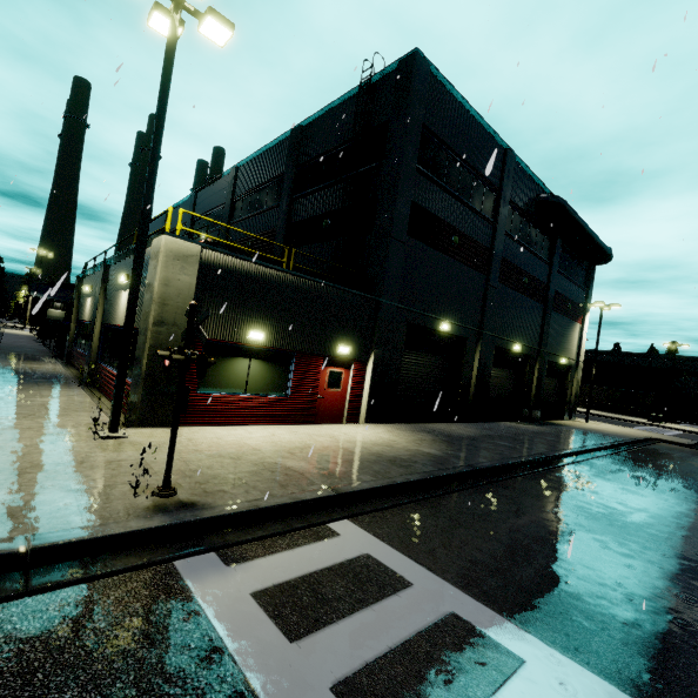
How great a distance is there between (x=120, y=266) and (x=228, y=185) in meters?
16.2

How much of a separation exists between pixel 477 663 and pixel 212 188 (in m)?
33.5

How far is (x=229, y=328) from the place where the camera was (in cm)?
1092

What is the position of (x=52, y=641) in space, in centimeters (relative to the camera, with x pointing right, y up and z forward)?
(-252, -248, 315)

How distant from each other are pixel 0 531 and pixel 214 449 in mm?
4386

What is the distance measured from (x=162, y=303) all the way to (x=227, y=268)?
2.11 m

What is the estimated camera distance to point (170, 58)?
849 cm

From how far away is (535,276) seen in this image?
80.2 ft

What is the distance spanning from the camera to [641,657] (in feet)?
13.2

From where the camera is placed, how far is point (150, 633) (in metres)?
3.38

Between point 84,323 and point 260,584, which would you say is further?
point 84,323

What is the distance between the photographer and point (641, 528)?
813 centimetres

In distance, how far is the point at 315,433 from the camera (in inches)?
463

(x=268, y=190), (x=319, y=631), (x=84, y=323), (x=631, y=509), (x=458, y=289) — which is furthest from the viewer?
(x=268, y=190)

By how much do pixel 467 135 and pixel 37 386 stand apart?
20.6m

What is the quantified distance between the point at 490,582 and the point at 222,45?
12777 millimetres

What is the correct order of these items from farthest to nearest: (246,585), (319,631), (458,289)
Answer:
(458,289), (246,585), (319,631)

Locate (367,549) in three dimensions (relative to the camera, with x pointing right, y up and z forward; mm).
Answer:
(265, -2941, 5485)

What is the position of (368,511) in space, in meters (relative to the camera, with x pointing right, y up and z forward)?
(0.35, -2.94, 6.76)

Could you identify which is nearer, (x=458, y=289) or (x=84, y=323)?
(x=458, y=289)

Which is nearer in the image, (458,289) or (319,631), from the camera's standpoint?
(319,631)

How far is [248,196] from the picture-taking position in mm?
25493

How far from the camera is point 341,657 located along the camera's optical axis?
3.43 metres
